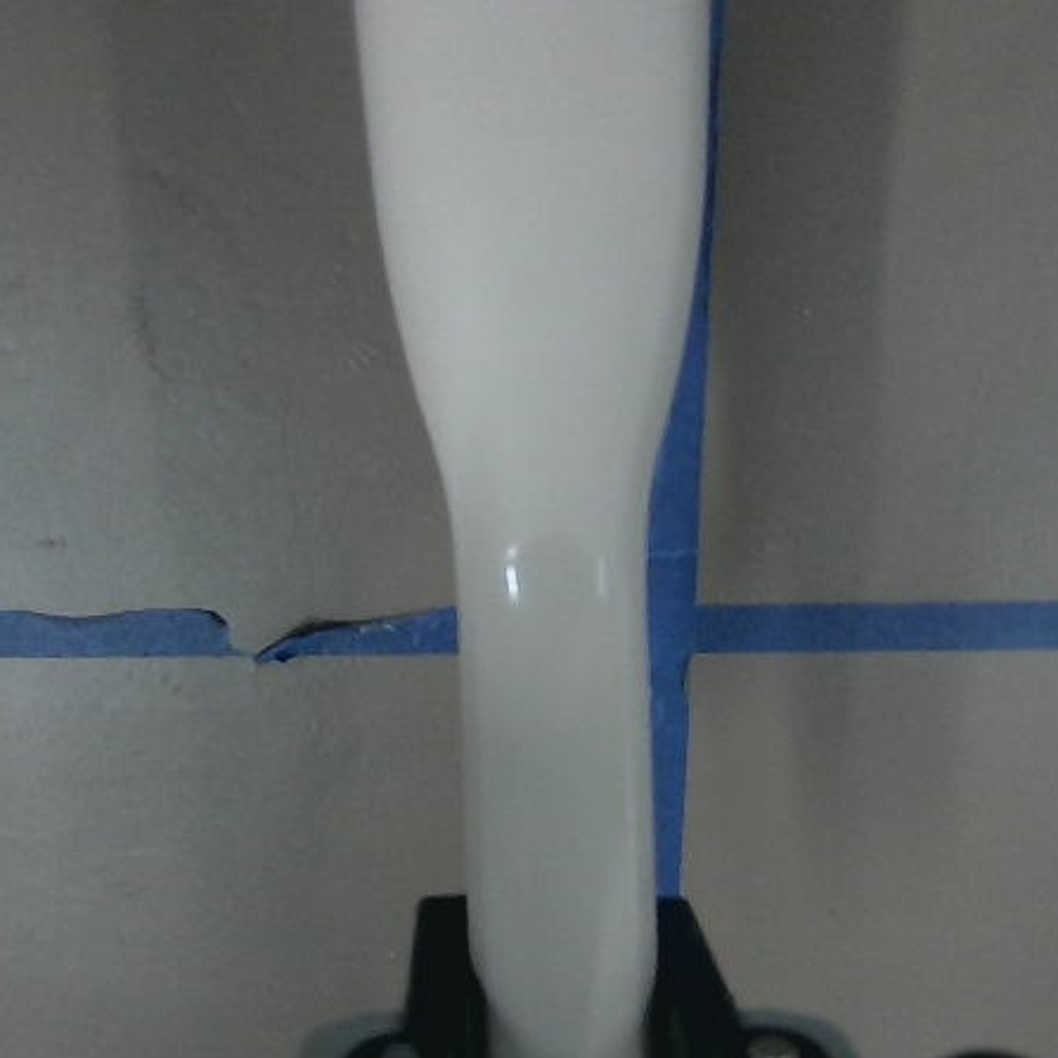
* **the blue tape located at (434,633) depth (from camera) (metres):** 0.210
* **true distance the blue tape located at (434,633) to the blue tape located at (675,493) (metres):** 0.052
